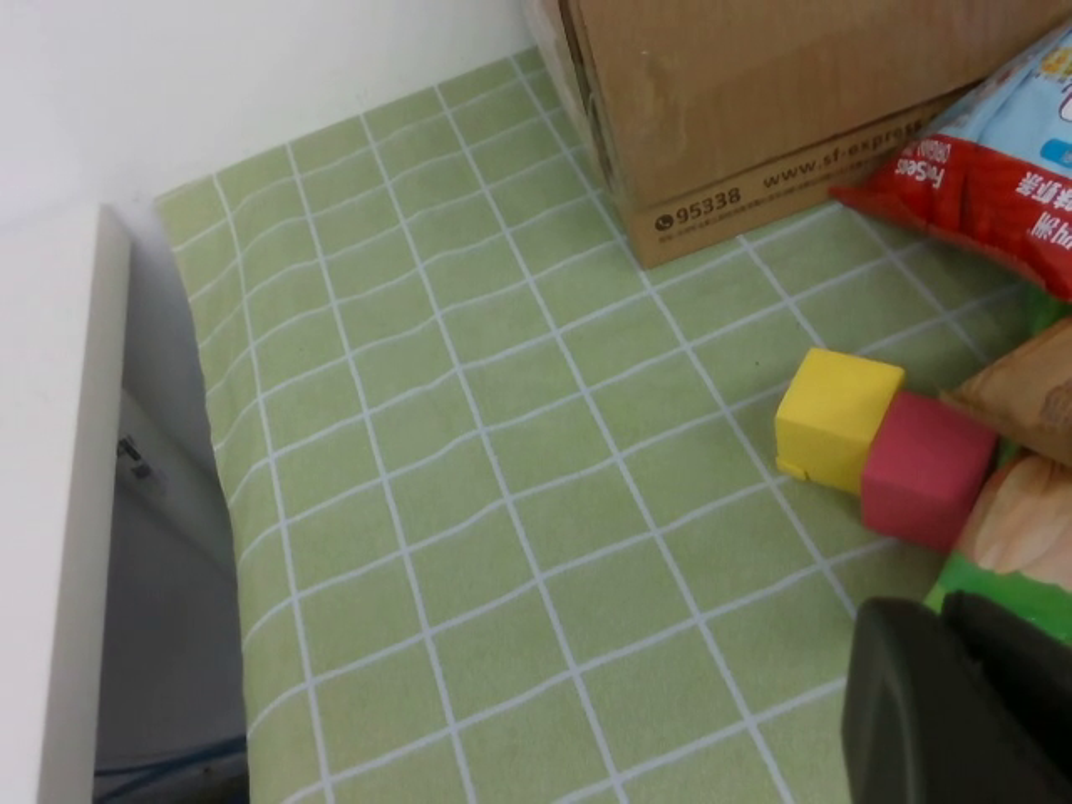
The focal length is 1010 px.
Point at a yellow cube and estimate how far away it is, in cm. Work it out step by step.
Position in the image: (833, 417)
Edges: (807, 480), (855, 357)
Apparent span = sqrt((855 - 807)^2 + (480 - 357)^2) = 132 px
Physical span ≈ 5.0 cm
Depth = focal length * physical span / apparent span = 1010 * 5.0 / 132 = 38.3 cm
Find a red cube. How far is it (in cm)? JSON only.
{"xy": [925, 468], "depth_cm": 33.9}
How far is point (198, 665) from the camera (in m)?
1.028
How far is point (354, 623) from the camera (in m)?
0.407
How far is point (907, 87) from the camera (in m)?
0.430
